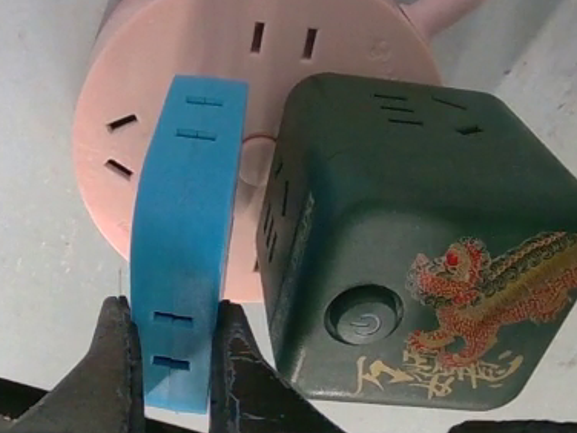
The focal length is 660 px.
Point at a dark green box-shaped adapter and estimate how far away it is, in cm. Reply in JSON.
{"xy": [433, 237], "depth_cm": 11.9}
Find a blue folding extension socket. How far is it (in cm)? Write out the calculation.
Position in the image: (194, 152)
Edge pixels: (132, 236), (225, 248)
Size in the image = sqrt((225 - 132)^2 + (248 - 236)^2) = 94 px
Actual size: about 1.6 cm
Distance from the camera = focal length * actual size / size in the image = 660 * 1.6 / 94 = 11.2 cm
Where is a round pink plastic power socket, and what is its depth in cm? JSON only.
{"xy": [257, 11], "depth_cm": 15.3}
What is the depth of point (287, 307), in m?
0.134
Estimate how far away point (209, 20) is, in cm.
15.4
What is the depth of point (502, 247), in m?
0.120
